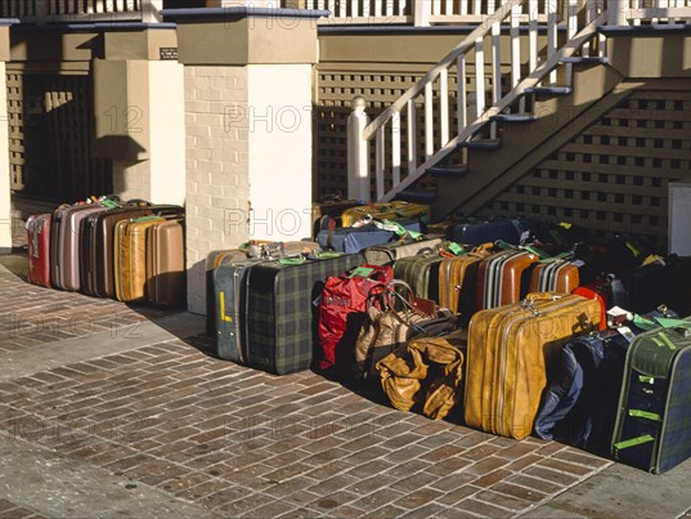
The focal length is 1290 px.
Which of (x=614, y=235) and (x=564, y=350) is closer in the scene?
(x=564, y=350)

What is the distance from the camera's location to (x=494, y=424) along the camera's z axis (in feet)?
27.4

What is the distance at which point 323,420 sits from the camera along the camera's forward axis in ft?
28.7

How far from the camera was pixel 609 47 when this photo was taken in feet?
37.2

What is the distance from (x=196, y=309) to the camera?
11.9 metres

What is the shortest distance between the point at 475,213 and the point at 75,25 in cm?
667

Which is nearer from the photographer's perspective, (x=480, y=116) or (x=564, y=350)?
(x=564, y=350)

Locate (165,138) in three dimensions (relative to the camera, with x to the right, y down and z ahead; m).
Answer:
(-2.14, -1.44, 15.31)

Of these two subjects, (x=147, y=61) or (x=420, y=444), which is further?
(x=147, y=61)

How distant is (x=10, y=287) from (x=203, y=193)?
290cm

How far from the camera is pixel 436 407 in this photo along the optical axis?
342 inches

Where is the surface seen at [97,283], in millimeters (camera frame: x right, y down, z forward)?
(-2427, 239, 12579)

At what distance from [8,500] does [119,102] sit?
845cm

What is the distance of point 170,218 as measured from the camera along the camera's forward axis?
40.9 ft

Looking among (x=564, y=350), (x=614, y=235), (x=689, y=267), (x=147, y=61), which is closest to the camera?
(x=564, y=350)

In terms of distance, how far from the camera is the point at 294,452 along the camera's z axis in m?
8.11

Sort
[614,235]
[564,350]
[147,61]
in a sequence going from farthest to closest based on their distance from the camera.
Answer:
[147,61]
[614,235]
[564,350]

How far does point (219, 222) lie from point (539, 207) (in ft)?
10.2

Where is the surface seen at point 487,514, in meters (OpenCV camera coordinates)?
(0.78, 1.40, 7.07)

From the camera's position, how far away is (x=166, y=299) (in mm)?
12092

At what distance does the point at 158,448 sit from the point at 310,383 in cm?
176

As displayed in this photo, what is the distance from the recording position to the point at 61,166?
18.3 meters

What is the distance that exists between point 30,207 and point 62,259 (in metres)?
5.64
